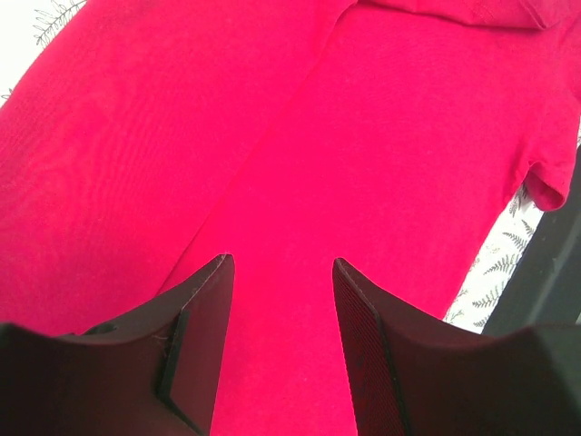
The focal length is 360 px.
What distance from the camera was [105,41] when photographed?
7.48 inches

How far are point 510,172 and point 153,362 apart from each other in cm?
34.7

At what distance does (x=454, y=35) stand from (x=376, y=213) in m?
0.158

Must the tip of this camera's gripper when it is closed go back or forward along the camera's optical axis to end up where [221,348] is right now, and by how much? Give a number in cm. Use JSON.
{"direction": "back", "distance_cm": 2.4}

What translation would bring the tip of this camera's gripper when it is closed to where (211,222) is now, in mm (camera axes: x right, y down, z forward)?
(-43, -17, 75)

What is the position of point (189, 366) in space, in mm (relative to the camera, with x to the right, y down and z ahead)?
(-23, 35, 85)

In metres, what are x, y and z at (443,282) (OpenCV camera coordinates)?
(0.137, 0.052, 0.303)

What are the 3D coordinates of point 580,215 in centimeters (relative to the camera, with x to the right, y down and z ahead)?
(31.4, -0.6, 37.1)

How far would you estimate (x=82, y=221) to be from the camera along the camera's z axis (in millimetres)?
195

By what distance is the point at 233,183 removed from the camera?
0.227 meters

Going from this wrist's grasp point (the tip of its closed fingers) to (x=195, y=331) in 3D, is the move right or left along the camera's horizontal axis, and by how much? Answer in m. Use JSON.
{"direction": "left", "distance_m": 0.021}

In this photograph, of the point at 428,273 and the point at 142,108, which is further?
the point at 428,273

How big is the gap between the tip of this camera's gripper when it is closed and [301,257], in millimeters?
103

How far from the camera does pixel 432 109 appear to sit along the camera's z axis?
0.282 meters

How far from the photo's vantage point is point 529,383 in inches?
1.35

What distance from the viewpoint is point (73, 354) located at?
0.043 meters

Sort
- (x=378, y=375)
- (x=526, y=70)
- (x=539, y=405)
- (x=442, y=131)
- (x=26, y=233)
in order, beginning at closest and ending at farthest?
(x=539, y=405) → (x=378, y=375) → (x=26, y=233) → (x=442, y=131) → (x=526, y=70)

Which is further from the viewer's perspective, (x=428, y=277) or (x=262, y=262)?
(x=428, y=277)

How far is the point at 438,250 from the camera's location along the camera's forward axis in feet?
0.978

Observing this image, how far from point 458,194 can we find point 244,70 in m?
0.204

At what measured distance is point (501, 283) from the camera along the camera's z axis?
0.335 metres

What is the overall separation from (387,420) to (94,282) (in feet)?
0.594

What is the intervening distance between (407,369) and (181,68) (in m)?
0.203

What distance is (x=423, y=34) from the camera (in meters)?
0.273

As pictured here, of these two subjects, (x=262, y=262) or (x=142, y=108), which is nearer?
(x=142, y=108)

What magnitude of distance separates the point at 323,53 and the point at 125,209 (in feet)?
0.539

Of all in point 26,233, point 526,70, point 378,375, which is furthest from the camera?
point 526,70
